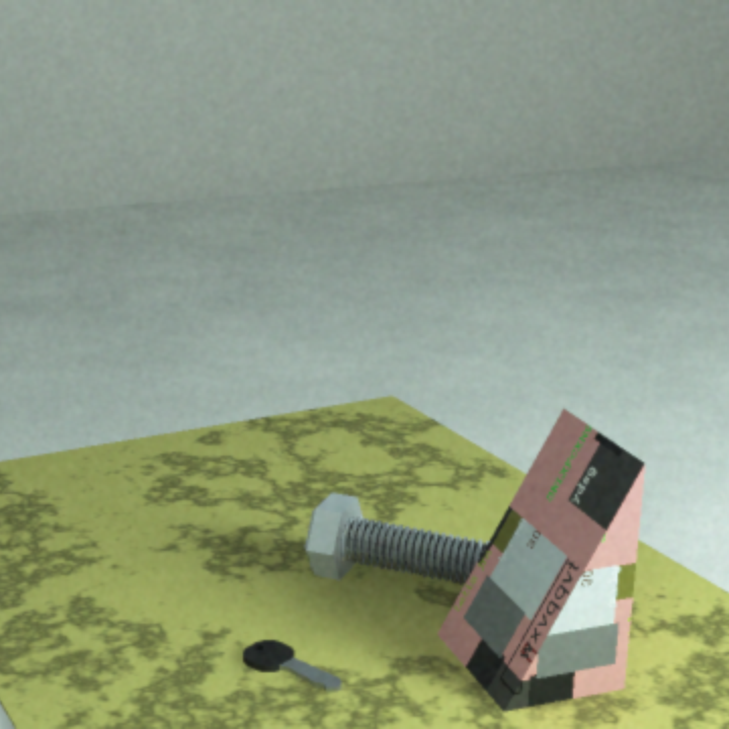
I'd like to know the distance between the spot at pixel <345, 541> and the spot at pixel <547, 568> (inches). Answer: about 4.3 in
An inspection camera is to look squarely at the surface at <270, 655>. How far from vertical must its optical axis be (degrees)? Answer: about 1 degree
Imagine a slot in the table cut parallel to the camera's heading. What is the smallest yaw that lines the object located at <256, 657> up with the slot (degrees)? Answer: about 51 degrees
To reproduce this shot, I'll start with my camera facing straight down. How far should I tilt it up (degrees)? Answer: about 72 degrees
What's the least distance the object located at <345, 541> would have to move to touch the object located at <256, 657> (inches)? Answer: about 2.2 in
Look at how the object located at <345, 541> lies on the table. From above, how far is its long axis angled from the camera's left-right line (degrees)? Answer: about 21 degrees
